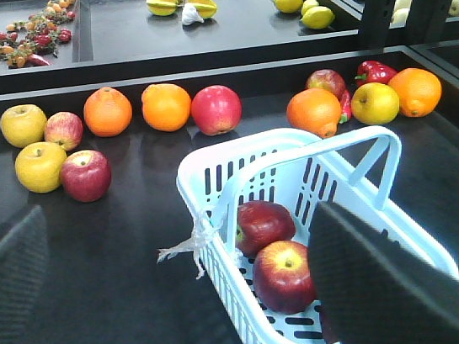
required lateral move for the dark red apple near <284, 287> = right
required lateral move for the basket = right
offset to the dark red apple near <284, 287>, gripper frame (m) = right by 0.12 / down by 0.26 / forward by 0.26
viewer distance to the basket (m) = 0.37
